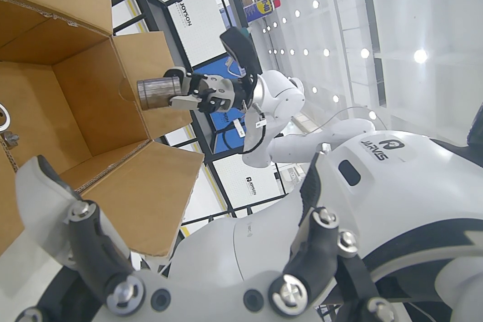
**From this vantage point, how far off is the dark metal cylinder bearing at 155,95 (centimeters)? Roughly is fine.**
roughly 36 centimeters

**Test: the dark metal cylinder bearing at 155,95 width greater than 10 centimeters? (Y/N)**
N

